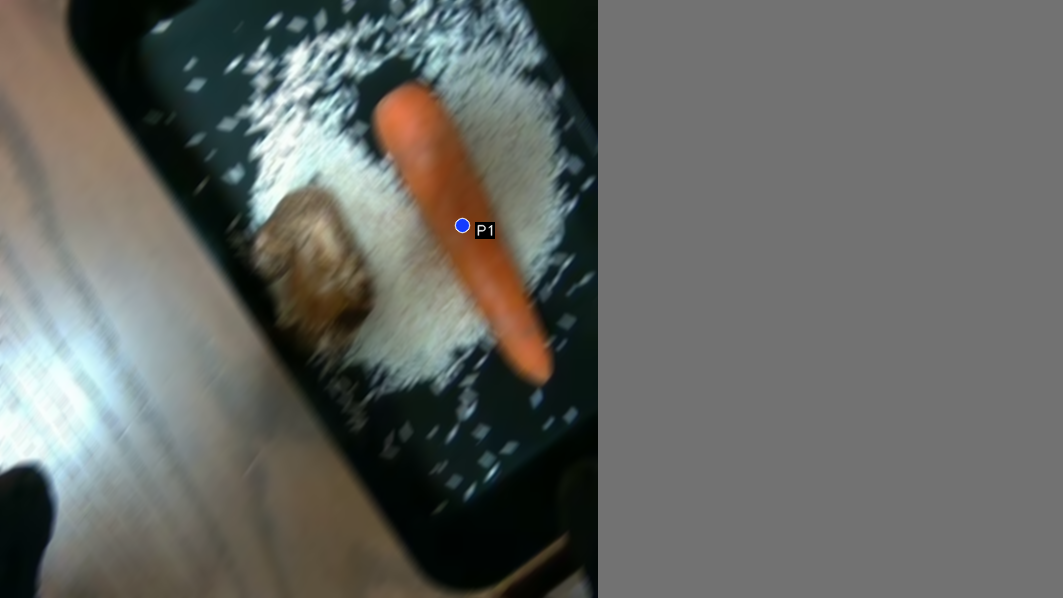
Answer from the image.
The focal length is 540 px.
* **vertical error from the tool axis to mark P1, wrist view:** up by 0.3 centimetres
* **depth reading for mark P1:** 21.8 centimetres
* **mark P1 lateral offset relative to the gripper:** right by 6.3 centimetres
